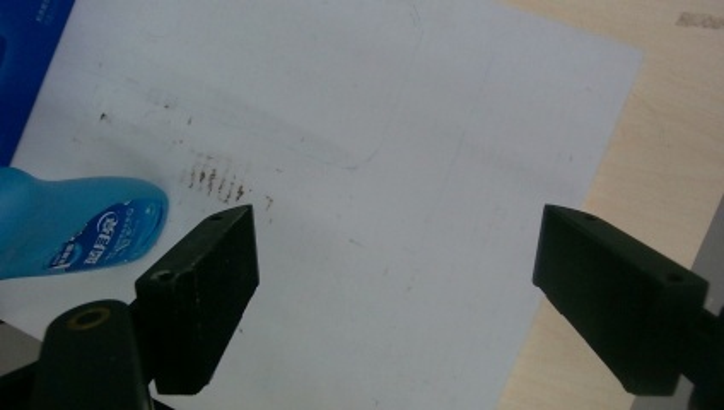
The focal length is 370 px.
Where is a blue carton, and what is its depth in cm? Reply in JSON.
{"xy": [33, 19], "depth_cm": 38.0}
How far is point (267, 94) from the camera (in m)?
0.380
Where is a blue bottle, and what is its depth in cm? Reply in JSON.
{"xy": [79, 224], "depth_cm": 29.2}
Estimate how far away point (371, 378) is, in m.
0.362
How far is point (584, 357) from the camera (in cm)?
34.8
